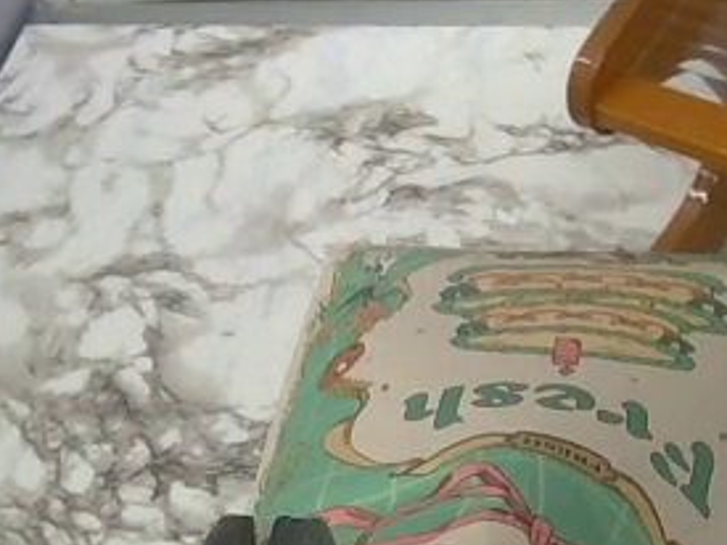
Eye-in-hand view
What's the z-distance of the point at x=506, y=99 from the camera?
~627 millimeters.
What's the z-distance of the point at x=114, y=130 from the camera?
~777 millimeters.
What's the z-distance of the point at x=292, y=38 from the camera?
~741 millimeters.
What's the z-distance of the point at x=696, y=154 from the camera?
~367 millimeters.
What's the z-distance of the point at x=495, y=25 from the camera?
~662 millimeters.
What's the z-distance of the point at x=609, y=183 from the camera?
~566 millimeters.
